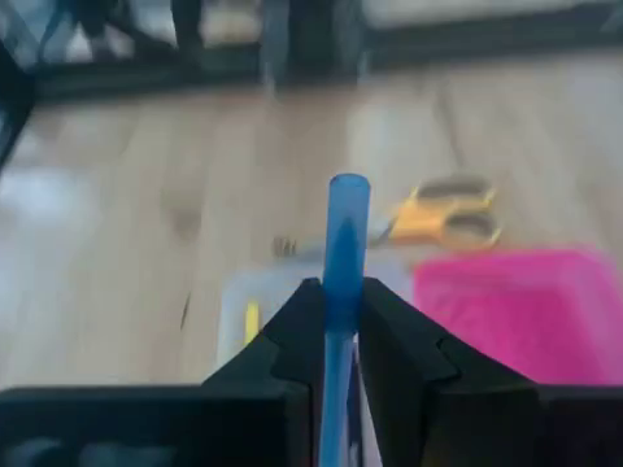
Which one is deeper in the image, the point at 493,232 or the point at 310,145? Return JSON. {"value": "point at 310,145"}
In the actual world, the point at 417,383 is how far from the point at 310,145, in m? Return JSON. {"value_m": 0.375}
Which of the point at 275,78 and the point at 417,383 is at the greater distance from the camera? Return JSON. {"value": "point at 275,78"}
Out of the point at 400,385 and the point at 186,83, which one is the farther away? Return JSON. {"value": "point at 186,83"}
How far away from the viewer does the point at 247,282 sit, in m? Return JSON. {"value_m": 0.341}
